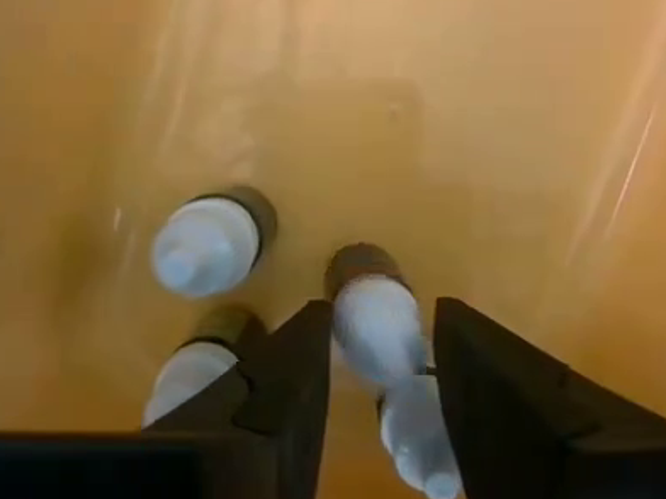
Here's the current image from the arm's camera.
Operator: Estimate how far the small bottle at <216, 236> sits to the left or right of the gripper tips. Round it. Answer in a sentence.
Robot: The left/right gap between the gripper fingers and the small bottle at <216, 236> measures 3 centimeters left.
